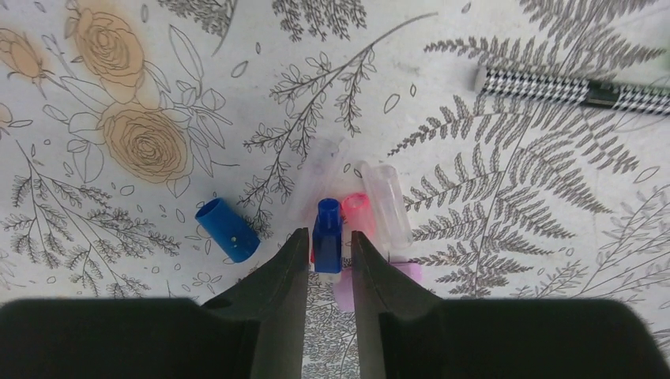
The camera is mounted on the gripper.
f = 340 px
the point at (x=85, y=39) z distance from camera - 5.0 inches
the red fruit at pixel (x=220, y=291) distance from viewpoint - no red fruit in view
blue cap (x, y) - (x=327, y=225)
